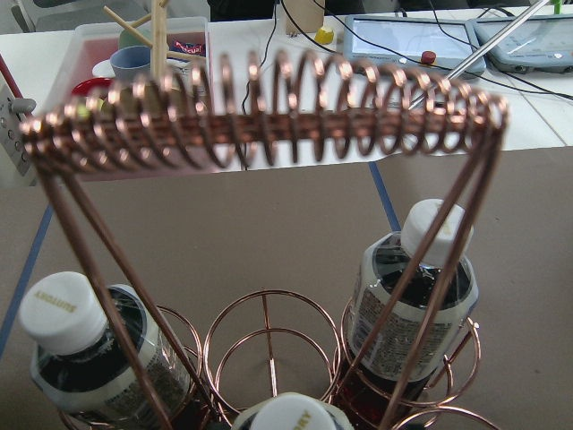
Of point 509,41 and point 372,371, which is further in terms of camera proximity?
point 509,41

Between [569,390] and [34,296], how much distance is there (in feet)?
1.336

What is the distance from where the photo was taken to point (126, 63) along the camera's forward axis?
0.696m

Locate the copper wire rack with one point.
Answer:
(269, 121)

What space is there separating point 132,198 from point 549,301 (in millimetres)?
471

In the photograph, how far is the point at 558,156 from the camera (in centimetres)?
55.5

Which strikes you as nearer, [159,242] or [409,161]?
[159,242]

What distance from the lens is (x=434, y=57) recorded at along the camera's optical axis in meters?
0.852

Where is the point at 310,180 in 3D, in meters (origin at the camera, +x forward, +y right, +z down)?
(0.527, 0.029, -0.047)

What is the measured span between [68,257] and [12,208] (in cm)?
11.9

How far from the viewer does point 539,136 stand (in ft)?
2.468

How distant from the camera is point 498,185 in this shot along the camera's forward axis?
519 mm

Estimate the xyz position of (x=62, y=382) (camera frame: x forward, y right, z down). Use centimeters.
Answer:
(18.2, -9.9, 7.3)

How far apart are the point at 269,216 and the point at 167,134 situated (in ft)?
1.353

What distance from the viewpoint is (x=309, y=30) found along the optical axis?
1.005 meters

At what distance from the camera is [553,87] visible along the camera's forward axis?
860 mm

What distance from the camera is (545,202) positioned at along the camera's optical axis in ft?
1.644
